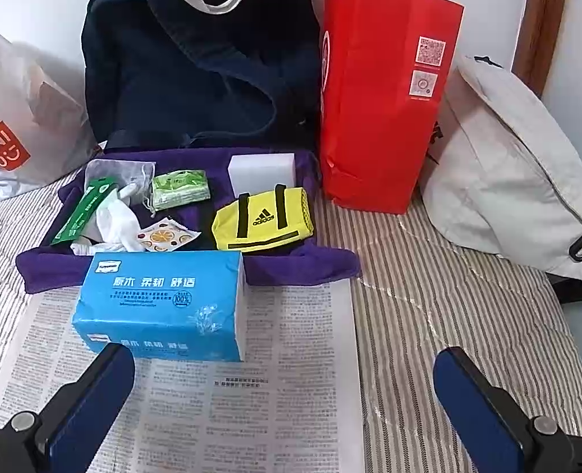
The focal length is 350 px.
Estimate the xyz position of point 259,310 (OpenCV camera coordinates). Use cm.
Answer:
(-3.1, 7.5, 35.1)

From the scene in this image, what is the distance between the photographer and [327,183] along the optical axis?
43.8 cm

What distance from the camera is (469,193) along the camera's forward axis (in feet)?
1.188

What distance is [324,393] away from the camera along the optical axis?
11.30 inches

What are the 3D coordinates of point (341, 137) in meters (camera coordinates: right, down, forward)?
(0.057, -0.112, 0.385)

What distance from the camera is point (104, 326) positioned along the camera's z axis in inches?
10.74

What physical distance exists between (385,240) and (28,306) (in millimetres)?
451

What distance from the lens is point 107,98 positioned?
49.4 cm

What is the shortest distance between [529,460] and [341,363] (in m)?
0.265

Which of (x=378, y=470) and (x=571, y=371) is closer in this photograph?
(x=378, y=470)

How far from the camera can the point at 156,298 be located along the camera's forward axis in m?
0.286

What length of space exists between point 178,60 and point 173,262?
341 mm

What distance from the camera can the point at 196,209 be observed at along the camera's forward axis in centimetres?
44.5

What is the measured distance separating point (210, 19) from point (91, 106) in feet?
0.853

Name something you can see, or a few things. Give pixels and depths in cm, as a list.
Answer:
- purple cloth (312, 261): 35.0 cm
- newspaper (220, 407): 27.7 cm
- dark blue backpack (203, 47): 40.7 cm
- grey-white bag (518, 178): 30.5 cm
- blue tissue pack (163, 304): 28.2 cm
- red paper bag (383, 92): 33.7 cm

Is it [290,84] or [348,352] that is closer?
[348,352]

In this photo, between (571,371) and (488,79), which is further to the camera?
(488,79)

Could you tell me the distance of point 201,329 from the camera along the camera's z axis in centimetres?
27.3
